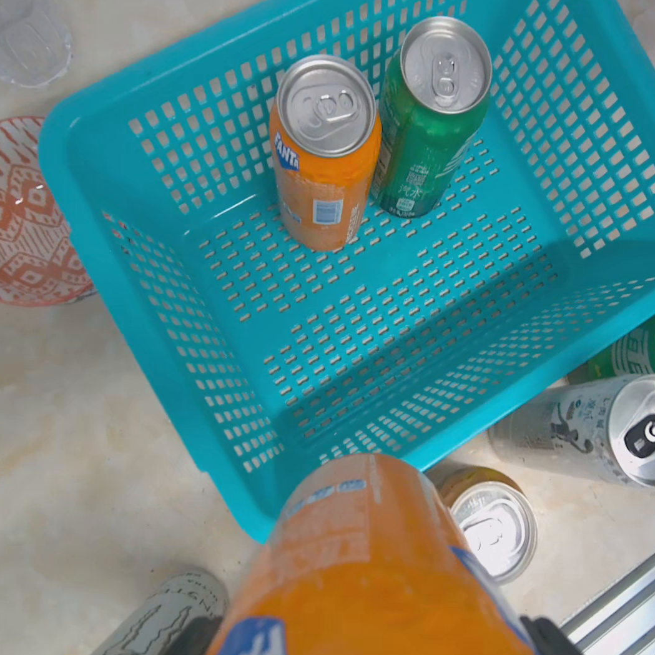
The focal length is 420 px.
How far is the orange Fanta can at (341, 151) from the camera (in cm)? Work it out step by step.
True size ~ 6.2 cm
Edges: (272, 157), (379, 148)
Apparent size = sqrt((379 - 272)**2 + (157 - 148)**2) = 107 px
Depth = focal length * true size / apparent size = 420 * 6.2 / 107 = 24.3 cm
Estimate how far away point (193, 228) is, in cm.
32.7
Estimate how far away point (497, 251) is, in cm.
35.5
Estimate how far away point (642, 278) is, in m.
0.285
